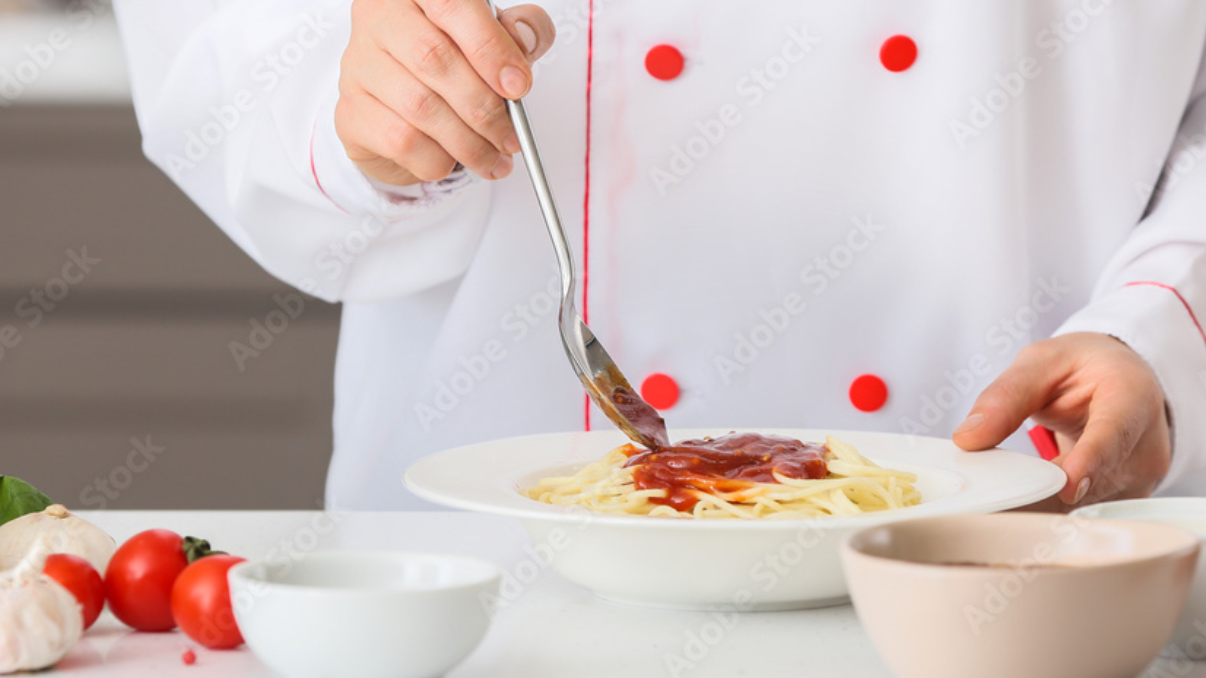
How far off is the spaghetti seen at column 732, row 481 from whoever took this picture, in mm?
926 millimetres.
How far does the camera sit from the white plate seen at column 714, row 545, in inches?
33.7 inches.
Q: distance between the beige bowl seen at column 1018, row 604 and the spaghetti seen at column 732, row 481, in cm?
19.8 centimetres.
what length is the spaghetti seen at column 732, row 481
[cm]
16.2 centimetres.
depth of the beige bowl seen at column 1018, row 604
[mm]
751 millimetres.
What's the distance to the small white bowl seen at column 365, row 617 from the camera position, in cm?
77.2 centimetres.
